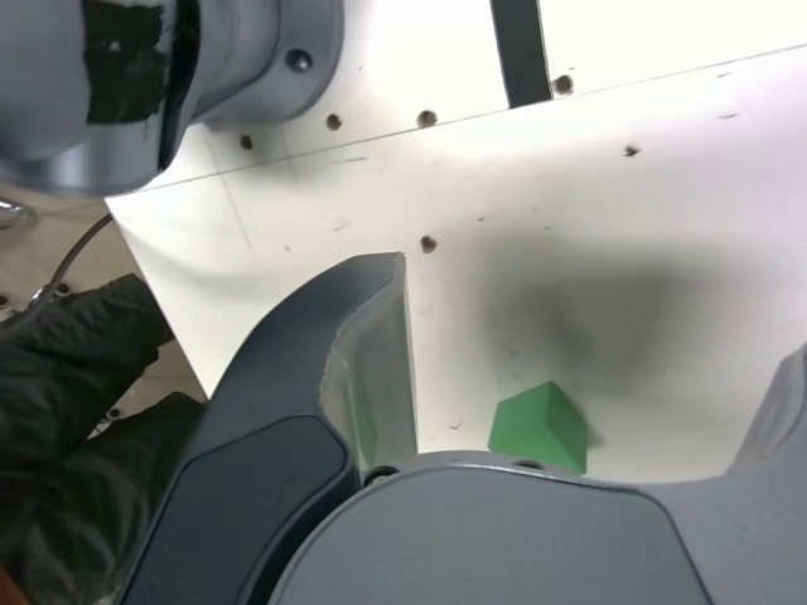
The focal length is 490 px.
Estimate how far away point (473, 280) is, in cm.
28.0
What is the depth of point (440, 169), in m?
0.25
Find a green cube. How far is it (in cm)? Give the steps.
Position in the image: (539, 425)
Edges: (495, 410), (588, 434)
Size in the image = √((588 - 495)² + (434 - 410)²) = 96 px
Real size ≈ 5.6 cm
Depth = focal length × real size / size in the image = 490 × 5.6 / 96 = 28.6 cm
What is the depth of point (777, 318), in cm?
23.6
